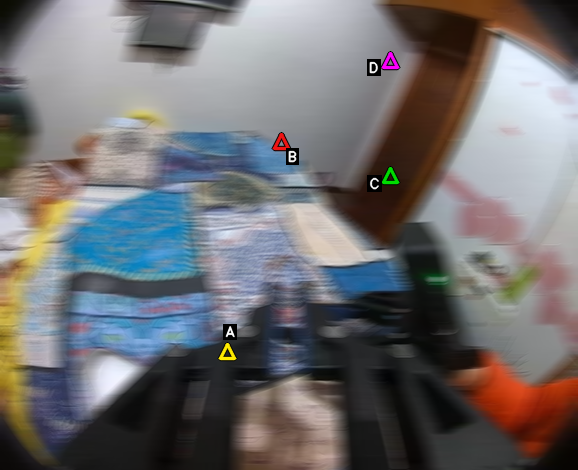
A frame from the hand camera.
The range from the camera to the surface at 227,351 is 0.2 ft.
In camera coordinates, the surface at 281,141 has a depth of 5.6 ft.
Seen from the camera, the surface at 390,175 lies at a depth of 6.3 ft.
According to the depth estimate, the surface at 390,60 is 4.9 ft from the camera.
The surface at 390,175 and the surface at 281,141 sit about 3.5 ft from each other.
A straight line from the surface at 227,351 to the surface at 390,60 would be 8.0 ft long.
